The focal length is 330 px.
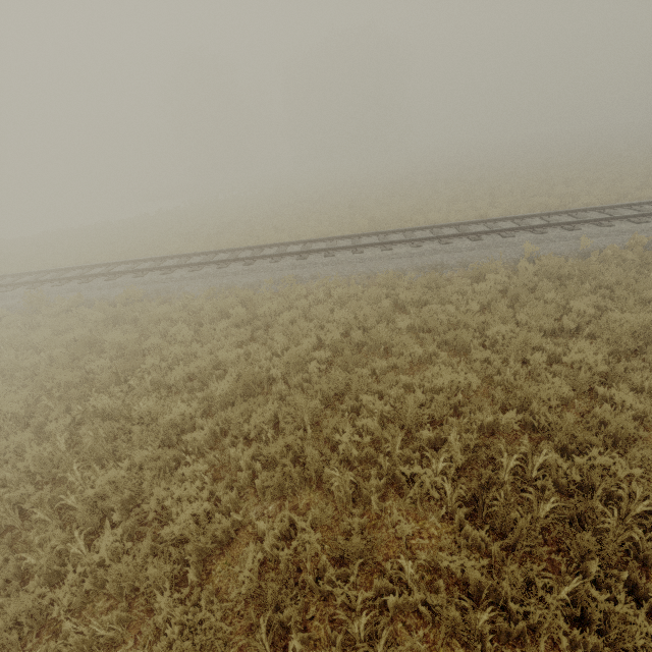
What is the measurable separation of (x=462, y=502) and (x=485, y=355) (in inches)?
134

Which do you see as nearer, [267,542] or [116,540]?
[267,542]

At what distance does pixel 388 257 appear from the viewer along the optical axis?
11.8m

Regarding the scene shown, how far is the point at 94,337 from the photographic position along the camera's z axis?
30.3 feet

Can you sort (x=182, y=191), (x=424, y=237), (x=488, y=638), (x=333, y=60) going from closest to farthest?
1. (x=488, y=638)
2. (x=424, y=237)
3. (x=333, y=60)
4. (x=182, y=191)

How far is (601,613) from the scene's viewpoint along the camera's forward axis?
3.12 metres

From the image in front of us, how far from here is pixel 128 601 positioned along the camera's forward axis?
157 inches

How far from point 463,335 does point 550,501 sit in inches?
153

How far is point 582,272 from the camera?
888 cm

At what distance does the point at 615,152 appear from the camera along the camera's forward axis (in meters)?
29.0

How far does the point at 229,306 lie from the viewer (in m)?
10.2

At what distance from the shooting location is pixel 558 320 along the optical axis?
313 inches

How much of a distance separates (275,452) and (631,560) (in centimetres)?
455

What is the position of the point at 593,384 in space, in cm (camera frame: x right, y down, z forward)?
(464, 102, 566)

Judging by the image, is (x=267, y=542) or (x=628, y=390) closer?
(x=267, y=542)

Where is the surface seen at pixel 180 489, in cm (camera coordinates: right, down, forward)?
(-206, 232, 463)

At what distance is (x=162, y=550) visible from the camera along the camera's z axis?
14.5 feet

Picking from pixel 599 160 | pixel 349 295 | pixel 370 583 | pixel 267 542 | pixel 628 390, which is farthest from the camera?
pixel 599 160

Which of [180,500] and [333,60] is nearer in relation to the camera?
[180,500]
